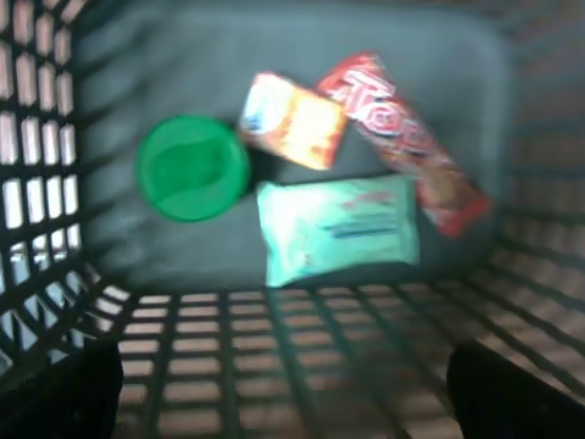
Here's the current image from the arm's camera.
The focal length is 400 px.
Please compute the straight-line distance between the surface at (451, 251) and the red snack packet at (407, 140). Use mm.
110 mm.
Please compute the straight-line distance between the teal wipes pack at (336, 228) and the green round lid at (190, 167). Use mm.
132 mm.
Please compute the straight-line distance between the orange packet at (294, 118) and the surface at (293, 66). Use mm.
53 mm.
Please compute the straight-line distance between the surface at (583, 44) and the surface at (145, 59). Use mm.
323 mm.
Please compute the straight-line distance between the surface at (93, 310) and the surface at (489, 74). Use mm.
371 mm.
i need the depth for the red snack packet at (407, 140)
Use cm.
32.7 cm.
